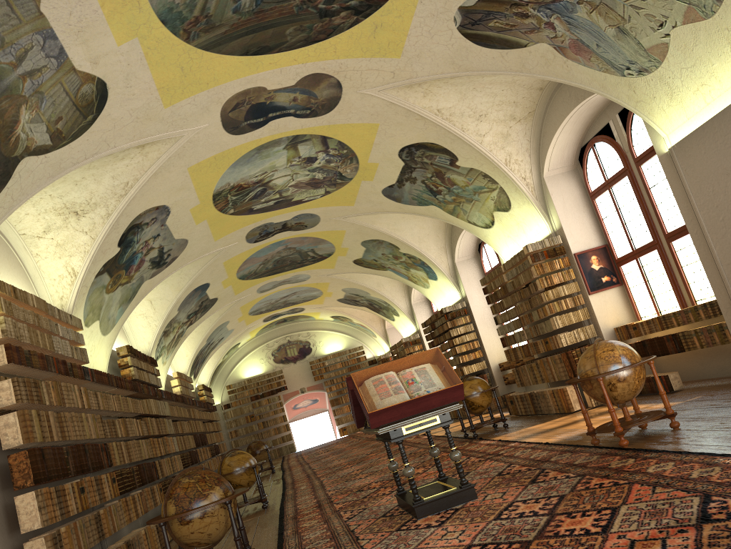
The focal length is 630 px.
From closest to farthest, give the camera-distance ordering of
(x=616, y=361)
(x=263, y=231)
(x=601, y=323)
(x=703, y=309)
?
1. (x=616, y=361)
2. (x=703, y=309)
3. (x=601, y=323)
4. (x=263, y=231)

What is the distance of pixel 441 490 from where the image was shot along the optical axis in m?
8.21

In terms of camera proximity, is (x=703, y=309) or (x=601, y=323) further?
(x=601, y=323)

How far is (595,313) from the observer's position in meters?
14.1

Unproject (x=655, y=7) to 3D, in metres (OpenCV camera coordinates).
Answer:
(4.03, -3.88, 8.79)

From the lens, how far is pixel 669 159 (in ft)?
34.5

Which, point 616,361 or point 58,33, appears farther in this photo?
point 616,361

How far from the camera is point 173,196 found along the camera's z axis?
13867 mm

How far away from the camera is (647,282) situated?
13.5 meters

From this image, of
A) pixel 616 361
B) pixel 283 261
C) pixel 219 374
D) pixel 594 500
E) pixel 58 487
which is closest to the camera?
pixel 594 500

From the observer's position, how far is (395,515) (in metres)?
8.42

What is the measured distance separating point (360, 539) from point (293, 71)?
791cm

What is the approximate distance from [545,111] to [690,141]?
449 cm

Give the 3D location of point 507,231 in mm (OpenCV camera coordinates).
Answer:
(3759, -1462, 16788)

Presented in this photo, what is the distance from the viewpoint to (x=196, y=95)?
35.5ft

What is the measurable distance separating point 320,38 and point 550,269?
7.20 m

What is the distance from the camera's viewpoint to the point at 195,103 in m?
11.0

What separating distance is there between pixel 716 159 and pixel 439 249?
42.7 ft

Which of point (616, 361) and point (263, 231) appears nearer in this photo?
point (616, 361)

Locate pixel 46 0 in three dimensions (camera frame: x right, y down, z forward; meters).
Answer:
(-3.61, -3.24, 7.17)

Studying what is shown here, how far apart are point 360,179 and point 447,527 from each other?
11.6m

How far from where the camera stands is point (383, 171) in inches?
647

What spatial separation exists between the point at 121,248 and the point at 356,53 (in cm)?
667
